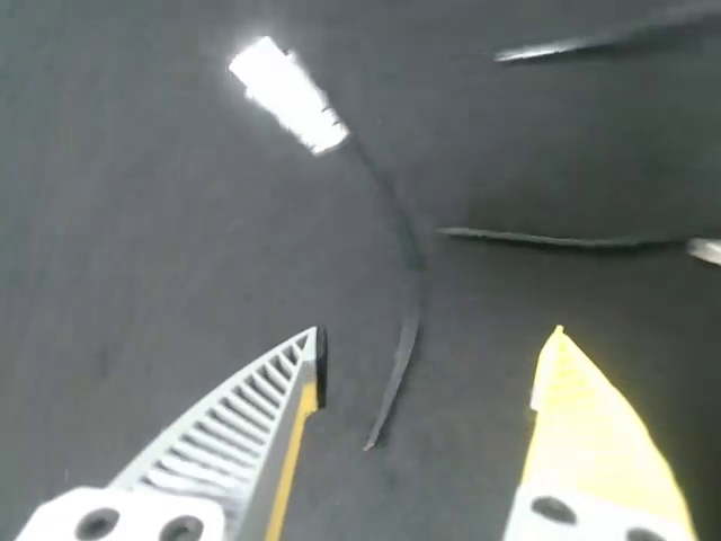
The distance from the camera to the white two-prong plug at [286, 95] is 0.216 meters.
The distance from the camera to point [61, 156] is 0.235 meters.
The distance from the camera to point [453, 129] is 0.203 meters.
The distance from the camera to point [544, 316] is 0.191 meters.
